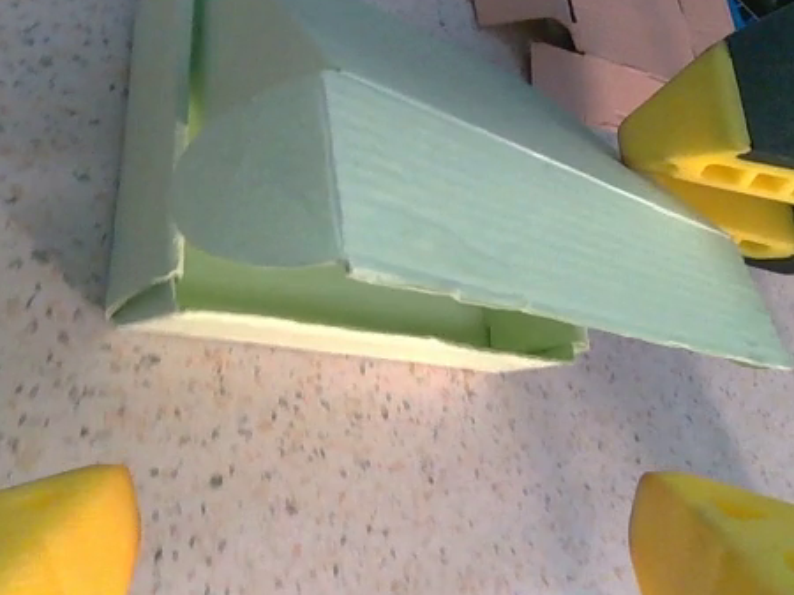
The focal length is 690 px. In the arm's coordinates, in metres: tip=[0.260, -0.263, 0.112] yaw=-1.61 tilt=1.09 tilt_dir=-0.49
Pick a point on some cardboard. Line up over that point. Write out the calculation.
Cardboard: at (344, 186)
Spot straight below the gripper: (118, 538)
Gap right in the picture ~ -0.012 m (as if seen from straight overhead; perspective puts the point's pixel right of the landing spot)
Gap up in the picture ~ 0.044 m
Picture right, in the arm's axes = (cos(yaw), sin(yaw)) = (cos(-1.61), sin(-1.61)) = (-0.039, -0.999)
Picture up, in the arm's axes = (-sin(yaw), cos(yaw)) = (0.999, -0.039)
Move = gap right * picture right + gap up * picture up = -0.012 * (-0.039, -0.999) + 0.044 * (0.999, -0.039) = (0.044, 0.010) m
Goal = tip + move = (0.260, -0.263) + (0.044, 0.010) = (0.304, -0.253) m
Length of the move = sqrt(0.044**2 + 0.010**2) = 0.045 m
Lined up before the move (within 0.02 m)? 0.045 >= 0.02, so no
